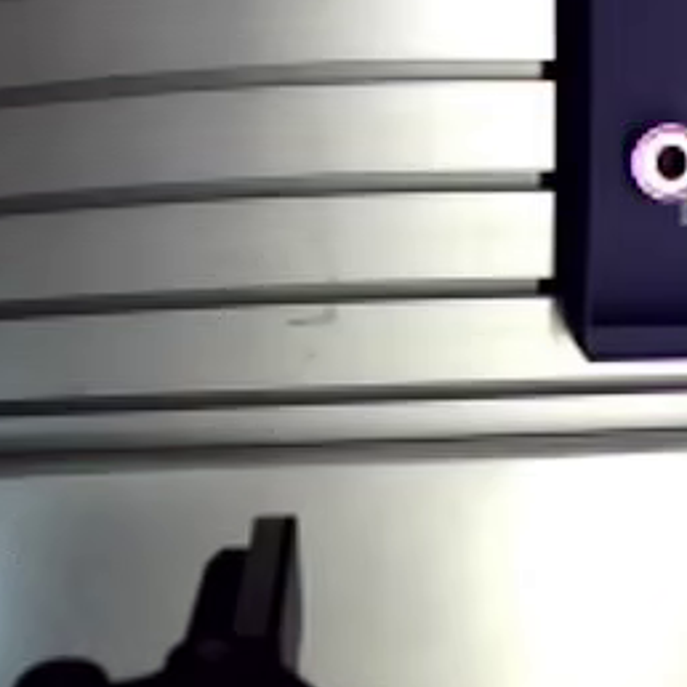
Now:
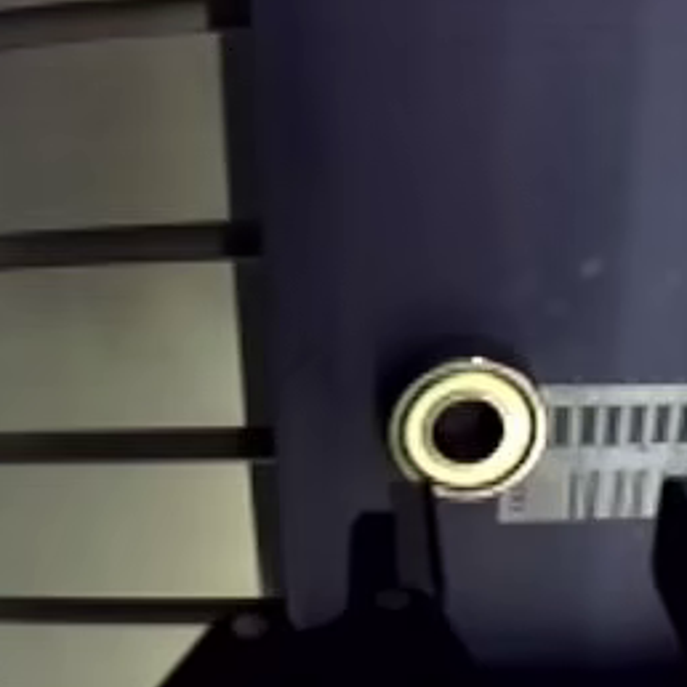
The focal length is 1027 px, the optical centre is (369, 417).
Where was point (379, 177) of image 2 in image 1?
[626, 40]
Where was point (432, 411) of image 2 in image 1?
[656, 150]
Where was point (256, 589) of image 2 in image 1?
[551, 270]
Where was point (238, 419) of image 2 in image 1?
[551, 166]
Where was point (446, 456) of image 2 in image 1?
[661, 176]
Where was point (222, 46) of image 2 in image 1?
out of view
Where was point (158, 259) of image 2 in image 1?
[515, 79]
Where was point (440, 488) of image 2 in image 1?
[657, 194]
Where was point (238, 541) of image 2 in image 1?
[544, 239]
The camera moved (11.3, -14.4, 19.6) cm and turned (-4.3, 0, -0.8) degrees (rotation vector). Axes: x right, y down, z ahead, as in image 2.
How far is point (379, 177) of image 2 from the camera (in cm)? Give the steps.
Match in image 1: (626, 40)
Lens distortion: too large to triangulate
Depth by eye ≈ 20.5 cm
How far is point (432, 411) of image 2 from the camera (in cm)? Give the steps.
Match in image 1: (656, 150)
Lens distortion: too large to triangulate
Depth by eye ≈ 21.9 cm
